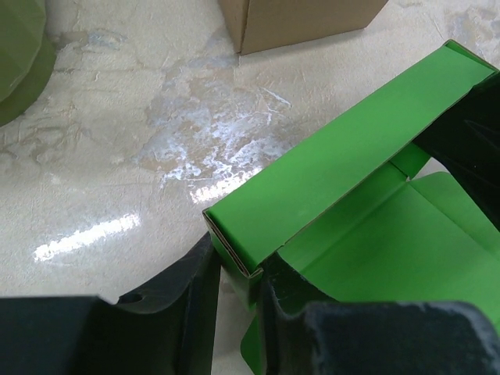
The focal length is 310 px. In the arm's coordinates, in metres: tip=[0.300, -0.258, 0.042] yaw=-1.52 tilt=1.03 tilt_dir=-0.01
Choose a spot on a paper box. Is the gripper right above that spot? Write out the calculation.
Paper box: pixel (372, 233)
Going straight down, the gripper lands at: (238, 240)
Error right in the picture ≈ 0.078 m
Error up in the picture ≈ 0.003 m
Picture right, in the arm's axes = (cos(yaw), sin(yaw)) = (cos(-1.52), sin(-1.52)) = (0.051, -0.999)
Picture up, in the arm's axes = (-sin(yaw), cos(yaw)) = (0.999, 0.051)
Move = error right × picture right + error up × picture up = 0.078 × (0.051, -0.999) + 0.003 × (0.999, 0.051) = (0.007, -0.078) m
New position = tip + move = (0.300, -0.258) + (0.007, -0.078) = (0.307, -0.336) m
Length of the move = √(0.007² + (-0.078)²) = 0.078 m
Lined up (within 0.02 m)? 0.078 ≥ 0.02, so no
